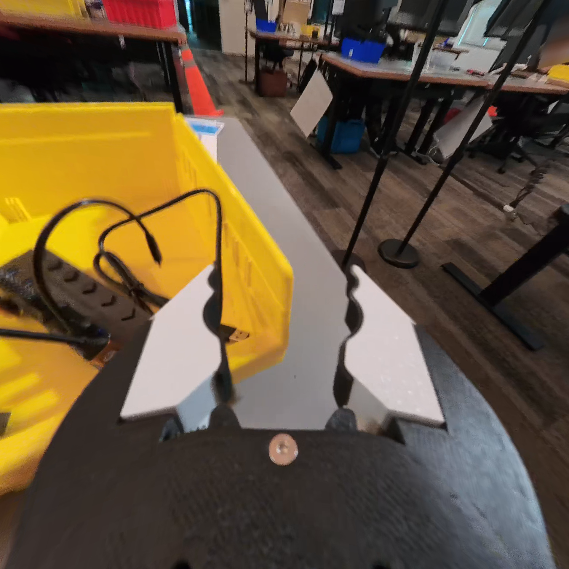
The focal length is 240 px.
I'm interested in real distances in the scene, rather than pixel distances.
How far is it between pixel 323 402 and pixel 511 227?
2.40 meters

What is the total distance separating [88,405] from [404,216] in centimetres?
200.2

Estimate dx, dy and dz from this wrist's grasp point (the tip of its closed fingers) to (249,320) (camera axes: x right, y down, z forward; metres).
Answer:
(-0.028, 0.043, 0.037)

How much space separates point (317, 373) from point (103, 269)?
0.22 m

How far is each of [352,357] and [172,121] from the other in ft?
1.02

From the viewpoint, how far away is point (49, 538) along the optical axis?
4.2 cm

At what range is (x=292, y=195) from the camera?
1.79 m

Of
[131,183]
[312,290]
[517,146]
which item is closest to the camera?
[312,290]

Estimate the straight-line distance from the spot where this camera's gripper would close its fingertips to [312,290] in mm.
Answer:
102

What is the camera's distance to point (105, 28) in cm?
106.6

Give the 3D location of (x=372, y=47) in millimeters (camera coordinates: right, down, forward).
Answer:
(667, -1791, 1807)

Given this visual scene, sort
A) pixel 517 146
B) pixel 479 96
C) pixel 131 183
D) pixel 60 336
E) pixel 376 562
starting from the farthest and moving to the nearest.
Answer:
1. pixel 517 146
2. pixel 479 96
3. pixel 131 183
4. pixel 60 336
5. pixel 376 562

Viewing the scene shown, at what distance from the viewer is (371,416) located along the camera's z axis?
6.7 centimetres

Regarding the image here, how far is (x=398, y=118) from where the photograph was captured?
0.80 m

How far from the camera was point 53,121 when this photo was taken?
0.735 feet

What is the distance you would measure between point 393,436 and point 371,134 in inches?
116.82

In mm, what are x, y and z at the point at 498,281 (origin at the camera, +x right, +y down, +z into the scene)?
(1045, -12, 1165)

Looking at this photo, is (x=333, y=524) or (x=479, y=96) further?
(x=479, y=96)

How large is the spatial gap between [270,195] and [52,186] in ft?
0.82

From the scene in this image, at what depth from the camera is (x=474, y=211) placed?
1.91 meters

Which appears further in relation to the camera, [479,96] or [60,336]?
[479,96]

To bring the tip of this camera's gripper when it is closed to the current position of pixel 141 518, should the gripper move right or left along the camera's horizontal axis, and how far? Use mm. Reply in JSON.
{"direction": "left", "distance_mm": 24}

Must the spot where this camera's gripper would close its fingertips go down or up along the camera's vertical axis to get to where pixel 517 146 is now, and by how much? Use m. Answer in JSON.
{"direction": "up", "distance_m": 1.518}

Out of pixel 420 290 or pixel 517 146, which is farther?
pixel 517 146

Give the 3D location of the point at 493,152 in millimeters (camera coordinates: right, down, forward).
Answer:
(2451, -1549, 2795)

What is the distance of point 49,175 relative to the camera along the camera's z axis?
0.24 meters

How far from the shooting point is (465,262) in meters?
1.47
